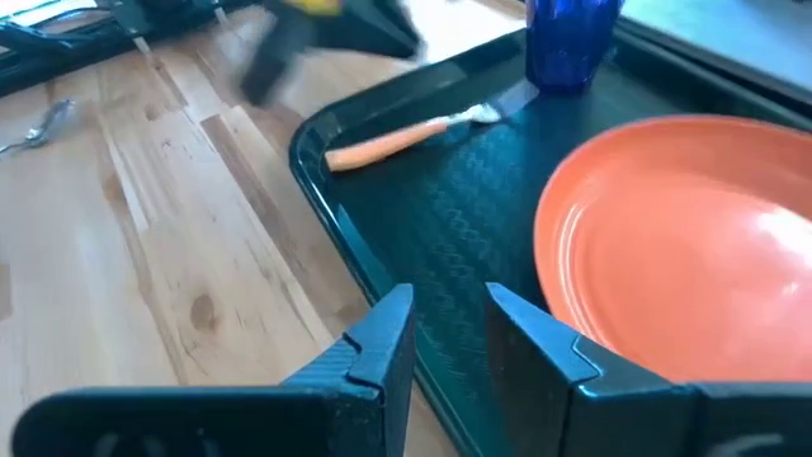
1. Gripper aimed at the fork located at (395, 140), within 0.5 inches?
no
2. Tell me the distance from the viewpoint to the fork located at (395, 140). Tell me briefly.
That's 14.0 inches.
